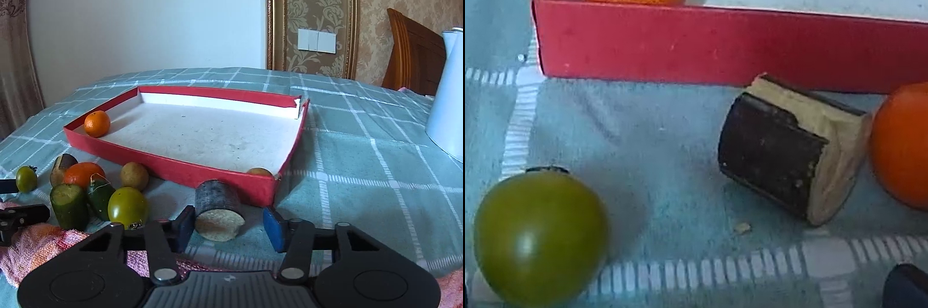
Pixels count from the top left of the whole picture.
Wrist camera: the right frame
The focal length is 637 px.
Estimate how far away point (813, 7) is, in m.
0.290
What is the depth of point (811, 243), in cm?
16.9
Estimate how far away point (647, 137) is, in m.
0.212
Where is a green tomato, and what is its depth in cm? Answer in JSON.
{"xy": [541, 242], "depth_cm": 14.0}
